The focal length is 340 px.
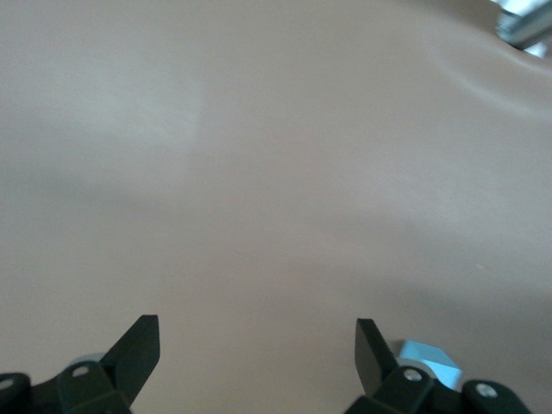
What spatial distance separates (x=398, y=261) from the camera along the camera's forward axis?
0.524 metres

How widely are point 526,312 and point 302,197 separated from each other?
0.409 meters

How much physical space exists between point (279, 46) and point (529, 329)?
23.47 inches

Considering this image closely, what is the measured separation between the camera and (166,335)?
0.535 m

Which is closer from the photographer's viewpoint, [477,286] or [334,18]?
[334,18]

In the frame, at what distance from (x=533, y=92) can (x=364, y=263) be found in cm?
35.4

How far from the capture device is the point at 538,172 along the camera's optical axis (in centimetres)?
50.7

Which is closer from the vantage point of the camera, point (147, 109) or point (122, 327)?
point (147, 109)

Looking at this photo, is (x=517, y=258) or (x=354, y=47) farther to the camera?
(x=517, y=258)

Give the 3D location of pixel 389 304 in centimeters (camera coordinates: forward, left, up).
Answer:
(53.2, -17.7, -15.0)

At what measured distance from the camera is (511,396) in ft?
0.312

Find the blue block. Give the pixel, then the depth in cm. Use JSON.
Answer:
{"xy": [424, 358], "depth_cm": 50.0}

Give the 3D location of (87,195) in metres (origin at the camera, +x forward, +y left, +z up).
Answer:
(0.509, 0.293, 0.024)

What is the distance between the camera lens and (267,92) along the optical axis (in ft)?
1.615

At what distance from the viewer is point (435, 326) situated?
536mm

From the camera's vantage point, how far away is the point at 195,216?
514 mm

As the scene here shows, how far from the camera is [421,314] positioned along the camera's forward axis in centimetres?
53.4

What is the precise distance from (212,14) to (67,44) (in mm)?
216
